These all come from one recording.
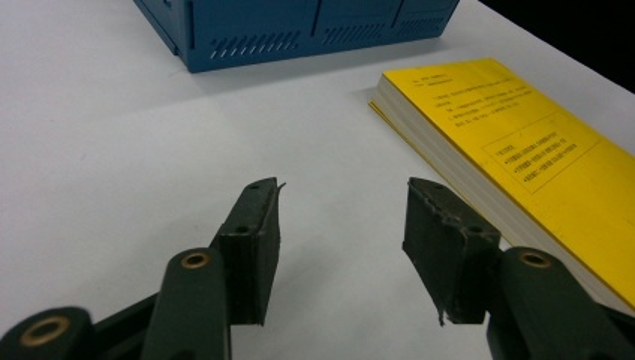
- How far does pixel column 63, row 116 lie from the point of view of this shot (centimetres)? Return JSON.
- {"result_cm": 15}
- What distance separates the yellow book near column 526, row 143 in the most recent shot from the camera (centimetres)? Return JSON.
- {"result_cm": 19}
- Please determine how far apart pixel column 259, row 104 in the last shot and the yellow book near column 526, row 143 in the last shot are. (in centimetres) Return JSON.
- {"result_cm": 16}
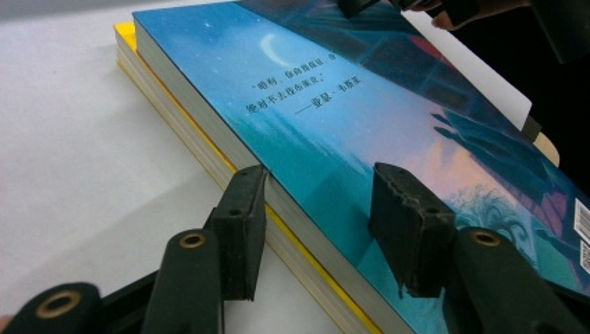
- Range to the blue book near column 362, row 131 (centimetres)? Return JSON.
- {"result_cm": 14}
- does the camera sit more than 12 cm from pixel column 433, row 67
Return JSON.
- {"result": true}
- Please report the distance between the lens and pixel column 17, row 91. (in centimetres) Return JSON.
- {"result_cm": 12}
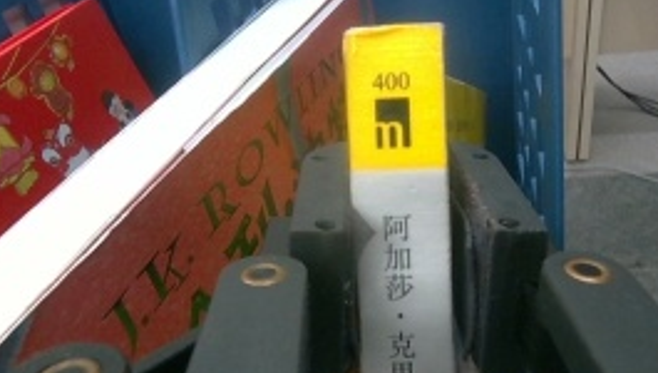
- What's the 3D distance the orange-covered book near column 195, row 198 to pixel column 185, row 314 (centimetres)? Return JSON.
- {"result_cm": 2}
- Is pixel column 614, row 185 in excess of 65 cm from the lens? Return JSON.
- {"result": true}
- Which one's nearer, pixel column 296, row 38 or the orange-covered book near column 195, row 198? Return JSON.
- {"result": "orange-covered book near column 195, row 198"}
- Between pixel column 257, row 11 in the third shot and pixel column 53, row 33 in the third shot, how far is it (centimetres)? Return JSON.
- {"result_cm": 7}
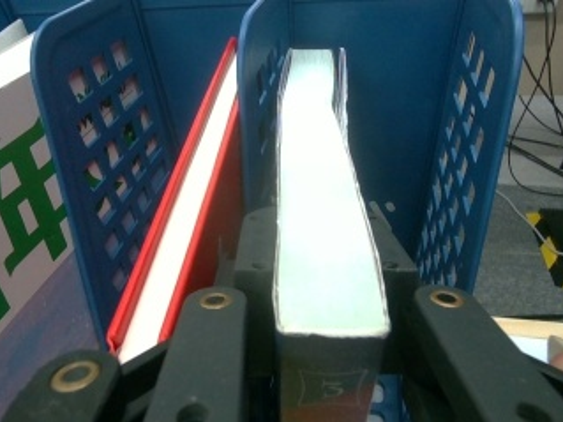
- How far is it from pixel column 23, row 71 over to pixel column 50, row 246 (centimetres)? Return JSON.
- {"result_cm": 7}
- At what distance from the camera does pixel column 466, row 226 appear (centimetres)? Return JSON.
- {"result_cm": 15}
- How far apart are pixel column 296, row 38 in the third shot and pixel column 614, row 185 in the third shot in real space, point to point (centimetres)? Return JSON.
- {"result_cm": 150}
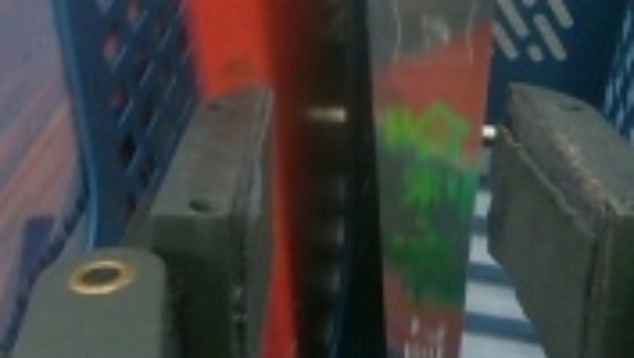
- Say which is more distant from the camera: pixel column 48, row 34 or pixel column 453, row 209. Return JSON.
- {"result": "pixel column 48, row 34"}
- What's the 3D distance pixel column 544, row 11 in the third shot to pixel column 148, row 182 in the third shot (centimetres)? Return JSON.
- {"result_cm": 9}
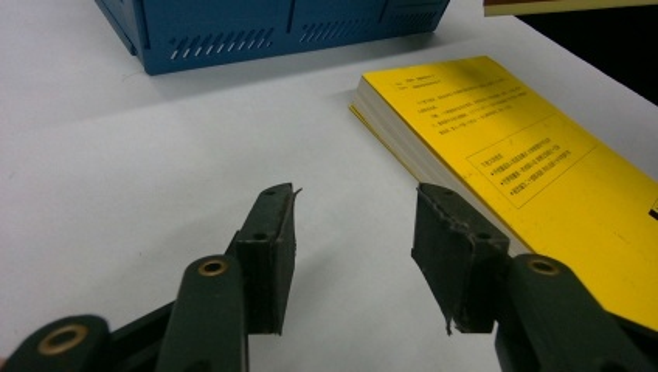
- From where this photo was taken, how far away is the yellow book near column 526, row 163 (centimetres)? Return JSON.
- {"result_cm": 18}
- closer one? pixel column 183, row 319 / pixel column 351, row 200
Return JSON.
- {"result": "pixel column 183, row 319"}
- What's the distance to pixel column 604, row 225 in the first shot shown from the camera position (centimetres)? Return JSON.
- {"result_cm": 16}
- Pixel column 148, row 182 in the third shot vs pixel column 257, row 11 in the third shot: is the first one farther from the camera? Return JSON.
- {"result": false}
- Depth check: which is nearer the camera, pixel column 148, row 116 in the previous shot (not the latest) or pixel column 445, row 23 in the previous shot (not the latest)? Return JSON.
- {"result": "pixel column 445, row 23 in the previous shot (not the latest)"}
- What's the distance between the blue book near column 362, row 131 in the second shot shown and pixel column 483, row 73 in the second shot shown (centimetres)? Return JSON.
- {"result_cm": 26}
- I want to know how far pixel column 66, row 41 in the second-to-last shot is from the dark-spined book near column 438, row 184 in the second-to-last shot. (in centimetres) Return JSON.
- {"result_cm": 15}
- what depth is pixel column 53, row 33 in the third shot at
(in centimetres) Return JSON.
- {"result_cm": 18}
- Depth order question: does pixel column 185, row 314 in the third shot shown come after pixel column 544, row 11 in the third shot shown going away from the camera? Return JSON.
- {"result": false}
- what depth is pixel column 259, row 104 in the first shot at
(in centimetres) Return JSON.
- {"result_cm": 19}
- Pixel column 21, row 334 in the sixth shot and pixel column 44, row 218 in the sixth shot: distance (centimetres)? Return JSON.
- {"result_cm": 4}
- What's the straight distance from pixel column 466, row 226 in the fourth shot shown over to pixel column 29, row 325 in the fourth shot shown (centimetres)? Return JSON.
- {"result_cm": 18}
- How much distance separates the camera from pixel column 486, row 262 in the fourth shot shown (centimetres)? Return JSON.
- {"result_cm": 122}
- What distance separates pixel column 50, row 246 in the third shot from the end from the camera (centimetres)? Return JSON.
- {"result_cm": 16}
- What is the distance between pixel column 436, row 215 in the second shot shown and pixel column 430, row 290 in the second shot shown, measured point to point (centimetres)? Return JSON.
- {"result_cm": 2}
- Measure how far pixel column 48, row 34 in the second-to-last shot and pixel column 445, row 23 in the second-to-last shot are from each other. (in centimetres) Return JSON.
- {"result_cm": 16}
